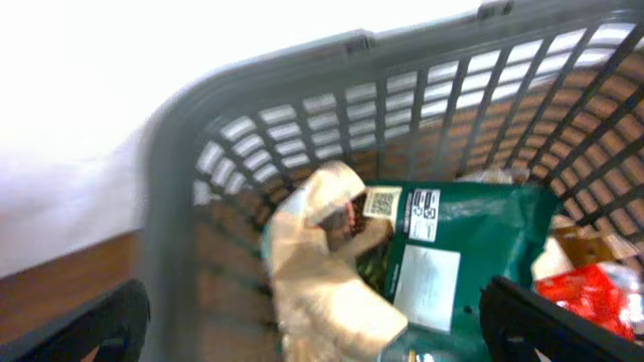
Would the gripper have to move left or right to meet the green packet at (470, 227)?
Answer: Right, that's it.
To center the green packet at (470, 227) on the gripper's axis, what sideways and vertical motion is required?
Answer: It's 11.7 cm to the right and 7.3 cm down.
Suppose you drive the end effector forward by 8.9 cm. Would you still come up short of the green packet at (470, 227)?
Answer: yes
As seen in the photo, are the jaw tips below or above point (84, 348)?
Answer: In the photo, the jaw tips are above point (84, 348).
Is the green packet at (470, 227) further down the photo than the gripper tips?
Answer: No.
